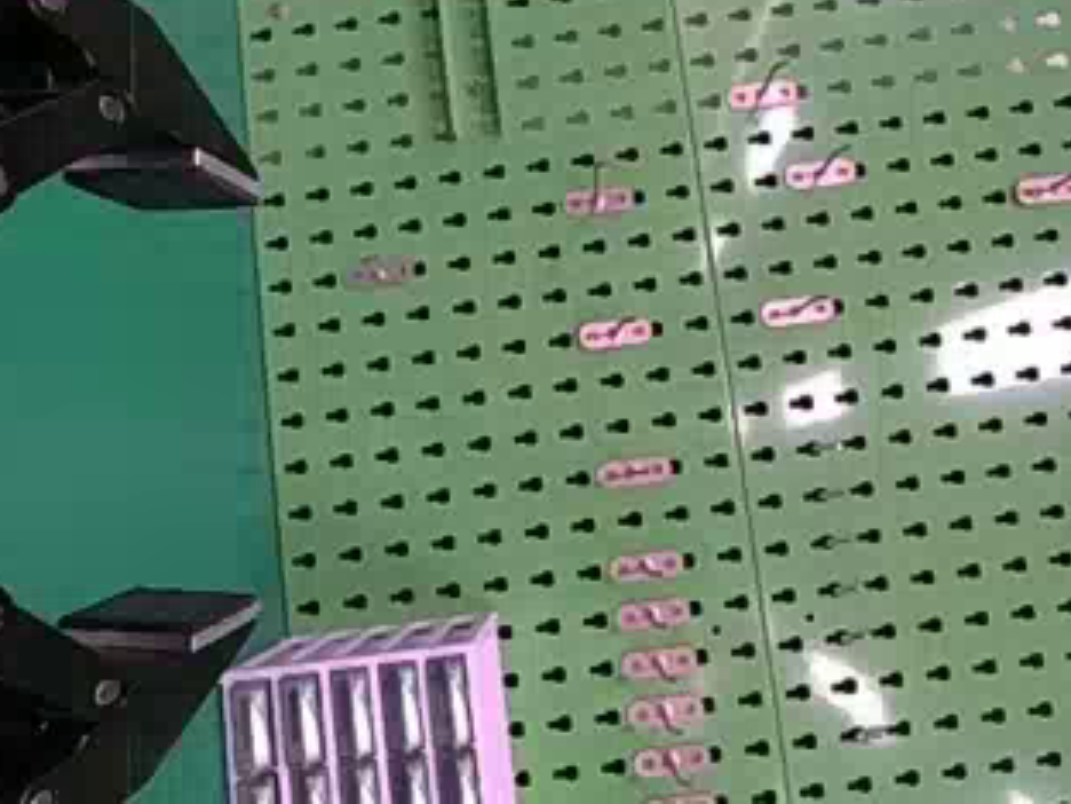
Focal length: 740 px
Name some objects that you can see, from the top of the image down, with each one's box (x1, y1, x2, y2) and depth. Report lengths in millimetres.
- pink pegboard hook: [728, 58, 803, 117]; 836 mm
- pink pegboard hook: [786, 155, 862, 192]; 824 mm
- pink pegboard hook: [566, 186, 638, 216]; 823 mm
- pink pegboard hook: [347, 254, 422, 289]; 818 mm
- pink pegboard hook: [759, 295, 841, 330]; 809 mm
- pink pegboard hook: [577, 316, 656, 350]; 807 mm
- pink pegboard hook: [594, 457, 676, 488]; 793 mm
- pink pegboard hook: [611, 550, 687, 584]; 783 mm
- pink pegboard hook: [618, 598, 693, 632]; 778 mm
- pink pegboard hook: [621, 646, 700, 680]; 773 mm
- pink pegboard hook: [628, 694, 704, 735]; 767 mm
- pink pegboard hook: [632, 746, 711, 787]; 763 mm

